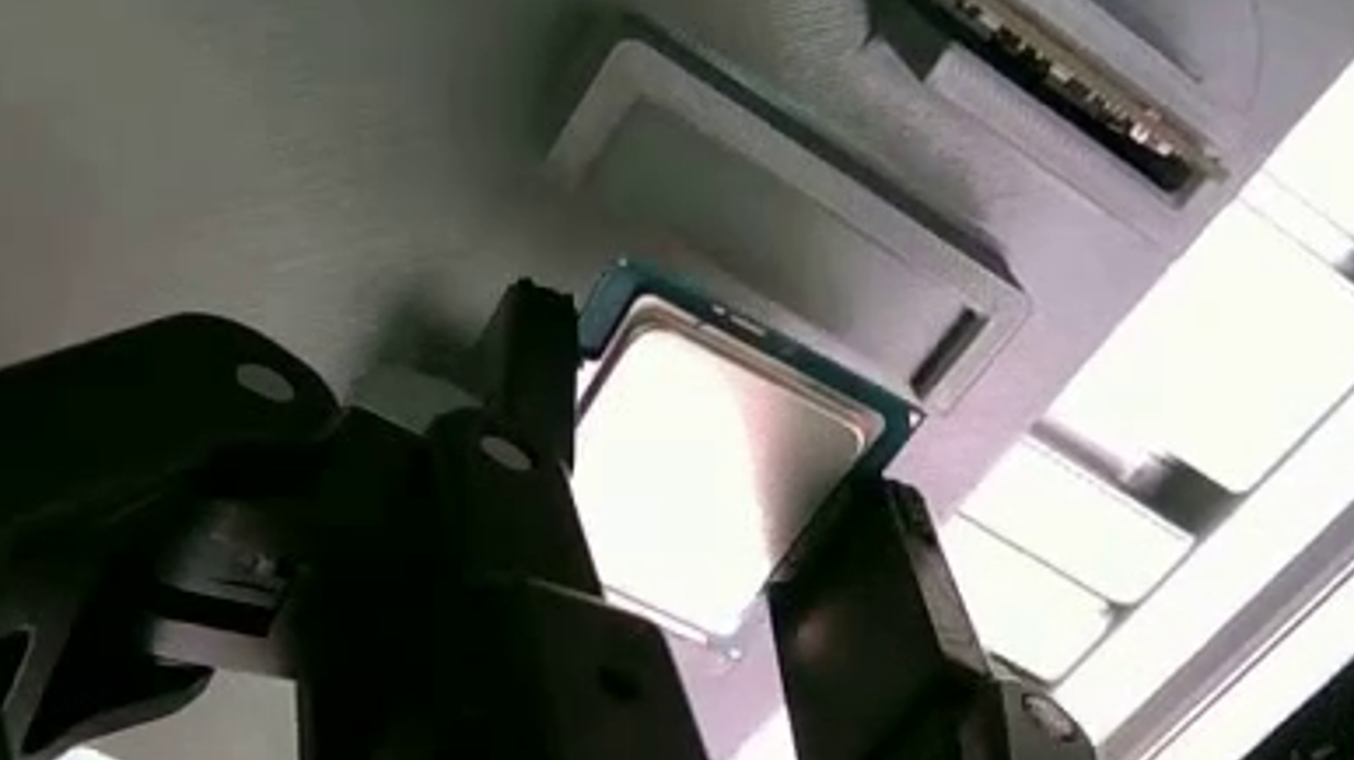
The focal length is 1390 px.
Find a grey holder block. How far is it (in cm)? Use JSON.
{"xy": [690, 159], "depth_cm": 15.2}
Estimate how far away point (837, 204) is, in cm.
15.5
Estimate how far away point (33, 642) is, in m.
0.09
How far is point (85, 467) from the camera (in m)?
0.09
